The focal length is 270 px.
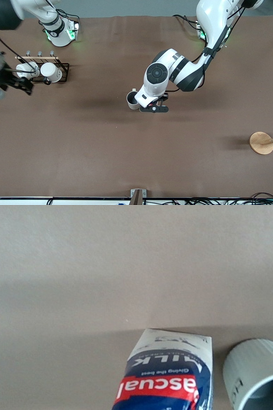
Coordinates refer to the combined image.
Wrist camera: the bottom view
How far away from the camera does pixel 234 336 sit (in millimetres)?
288

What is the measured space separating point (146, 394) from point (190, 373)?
3.5 cm

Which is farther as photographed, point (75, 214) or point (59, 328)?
point (59, 328)

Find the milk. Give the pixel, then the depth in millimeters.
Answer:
[163, 396], 135 millimeters

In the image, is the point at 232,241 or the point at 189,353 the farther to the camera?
the point at 232,241

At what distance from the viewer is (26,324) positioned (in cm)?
32.5

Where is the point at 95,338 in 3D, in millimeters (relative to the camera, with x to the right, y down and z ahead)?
(-46, 35, 315)

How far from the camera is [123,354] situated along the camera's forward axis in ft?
1.028

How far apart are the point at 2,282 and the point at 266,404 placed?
0.320 meters

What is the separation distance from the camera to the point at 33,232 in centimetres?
30.3

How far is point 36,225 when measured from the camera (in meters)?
0.301

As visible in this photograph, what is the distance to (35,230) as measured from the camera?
30.2 cm

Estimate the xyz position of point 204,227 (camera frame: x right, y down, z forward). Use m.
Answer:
(0.069, -0.081, 0.272)

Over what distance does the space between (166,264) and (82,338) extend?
4.97 inches

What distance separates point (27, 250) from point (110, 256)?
0.089 m

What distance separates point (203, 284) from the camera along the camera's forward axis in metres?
0.283

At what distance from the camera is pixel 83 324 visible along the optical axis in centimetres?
31.4
